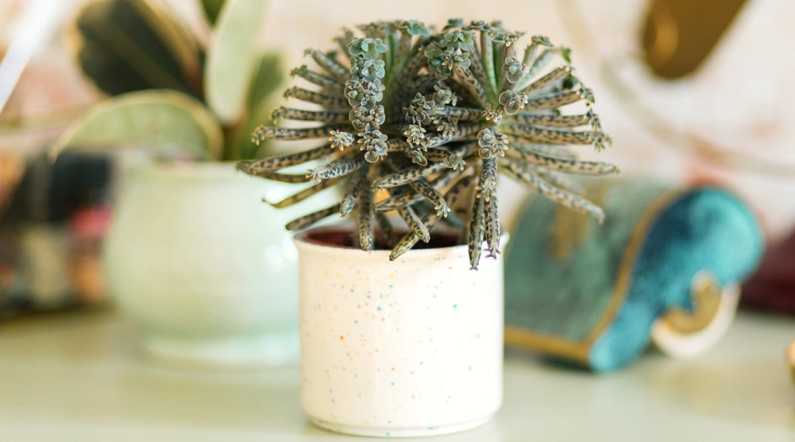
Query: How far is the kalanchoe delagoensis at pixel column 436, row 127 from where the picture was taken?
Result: 61.2 cm.
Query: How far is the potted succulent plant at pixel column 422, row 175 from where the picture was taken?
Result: 61.6 cm.
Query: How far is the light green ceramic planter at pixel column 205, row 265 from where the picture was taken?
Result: 76.3 cm.
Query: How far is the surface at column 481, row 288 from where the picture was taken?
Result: 63.9 cm.
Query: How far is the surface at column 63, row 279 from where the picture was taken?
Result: 89.8 cm.
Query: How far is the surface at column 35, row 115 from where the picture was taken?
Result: 91.9 cm.
